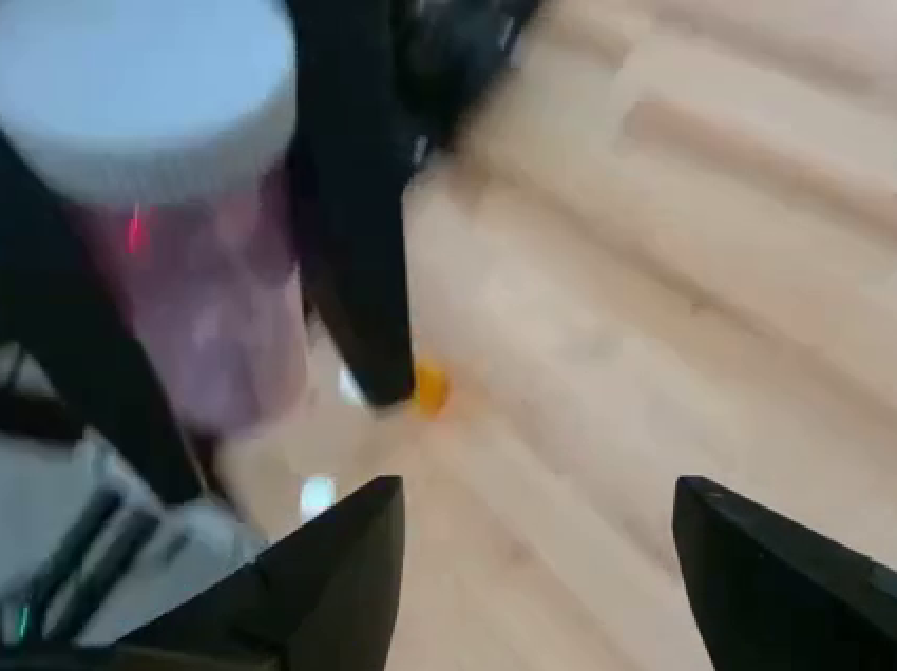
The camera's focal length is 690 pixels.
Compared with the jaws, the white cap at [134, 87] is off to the left.
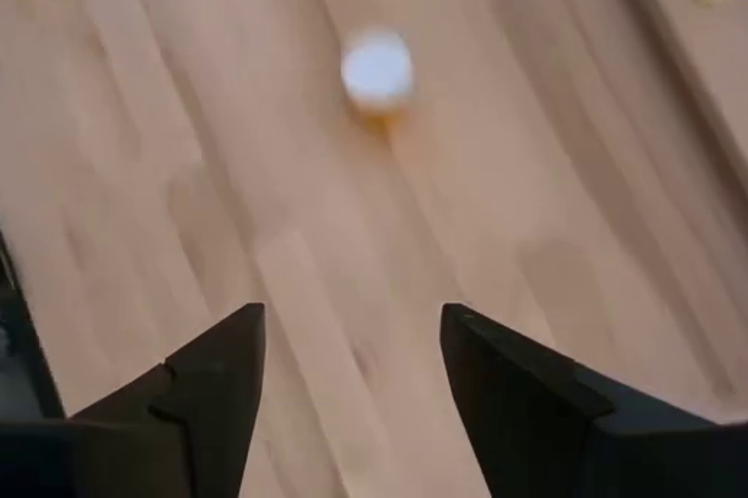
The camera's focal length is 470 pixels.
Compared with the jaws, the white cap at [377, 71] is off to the right.
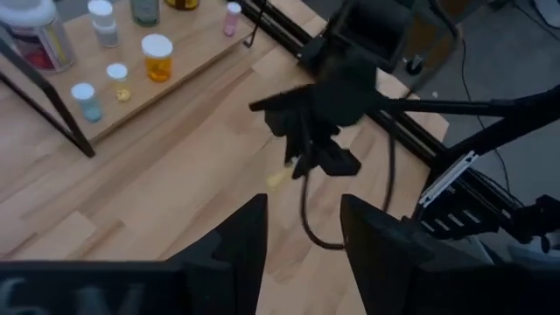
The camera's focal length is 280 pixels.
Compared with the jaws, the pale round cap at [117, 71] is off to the left.
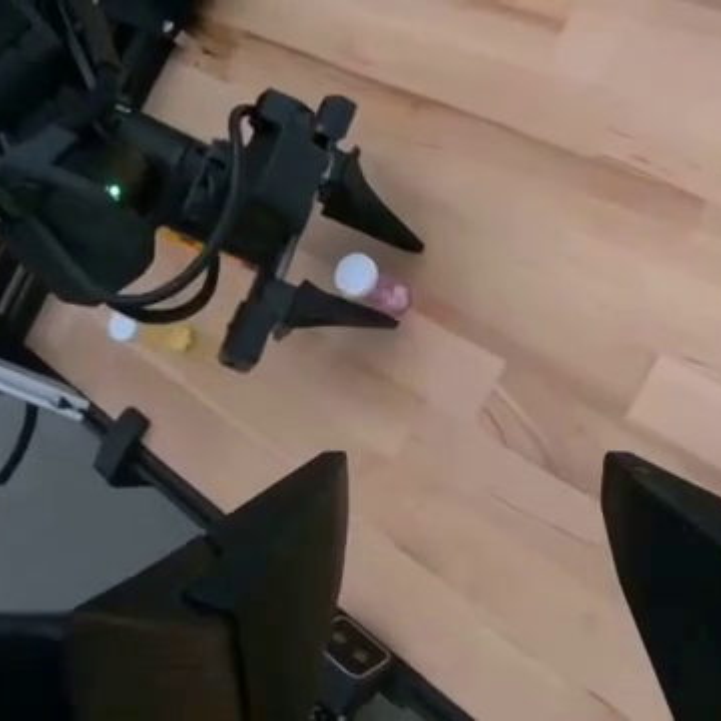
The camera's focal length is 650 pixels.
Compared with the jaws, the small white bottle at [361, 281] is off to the left.
